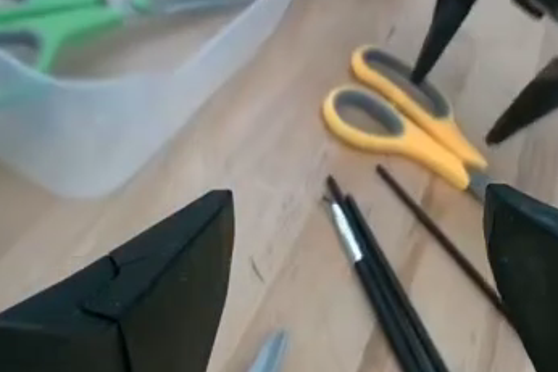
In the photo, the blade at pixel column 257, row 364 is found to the left of the gripper.
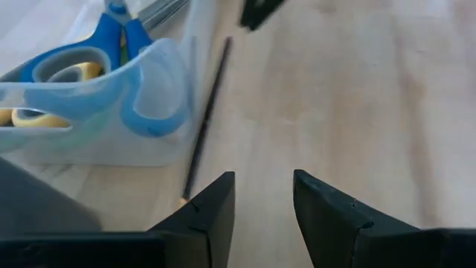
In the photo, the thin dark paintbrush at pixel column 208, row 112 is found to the left of the gripper.
